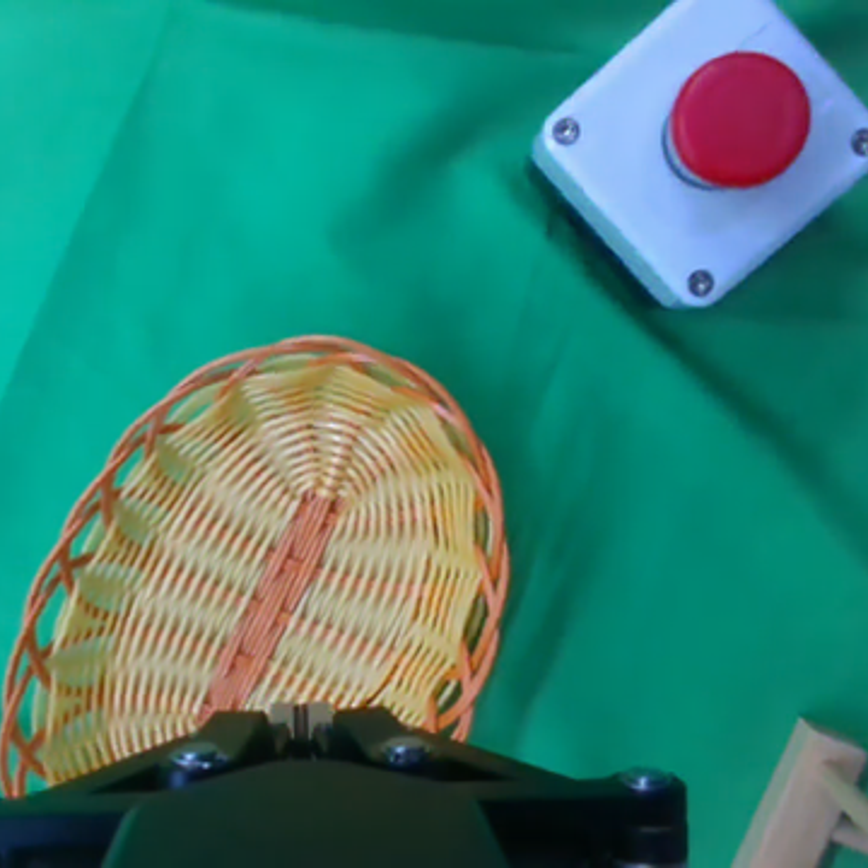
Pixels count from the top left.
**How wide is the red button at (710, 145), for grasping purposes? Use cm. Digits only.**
3.4

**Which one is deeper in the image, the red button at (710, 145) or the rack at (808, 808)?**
rack

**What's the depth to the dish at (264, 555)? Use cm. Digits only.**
38.6

